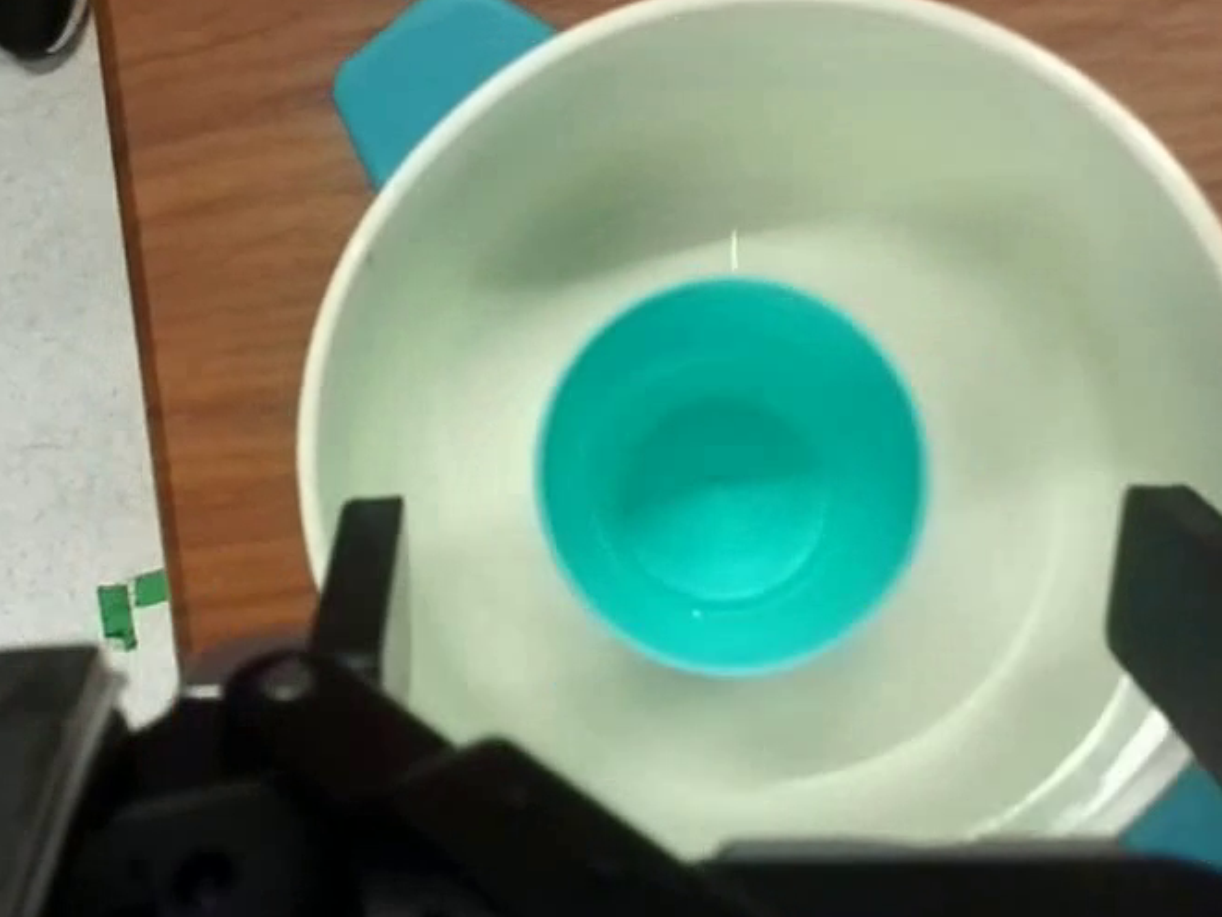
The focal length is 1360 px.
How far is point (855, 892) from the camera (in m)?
0.091
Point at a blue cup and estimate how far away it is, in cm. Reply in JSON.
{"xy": [733, 476], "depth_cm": 22.3}
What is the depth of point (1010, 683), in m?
0.213
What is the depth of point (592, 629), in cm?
22.9
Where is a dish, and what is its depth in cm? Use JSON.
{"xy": [1063, 274], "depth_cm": 20.0}
